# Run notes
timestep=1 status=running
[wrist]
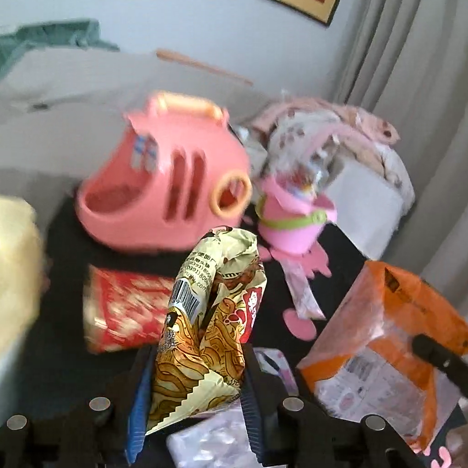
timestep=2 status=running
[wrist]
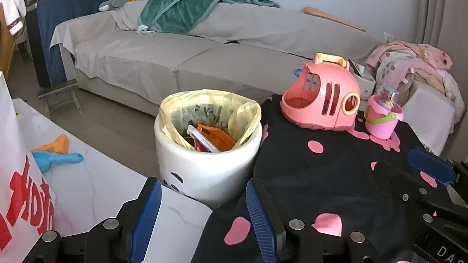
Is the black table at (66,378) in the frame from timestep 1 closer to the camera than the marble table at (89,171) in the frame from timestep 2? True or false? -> True
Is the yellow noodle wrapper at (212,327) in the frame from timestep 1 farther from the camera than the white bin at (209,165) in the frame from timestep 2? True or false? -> False
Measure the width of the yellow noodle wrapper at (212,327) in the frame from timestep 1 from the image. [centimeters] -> About 3.6 centimetres
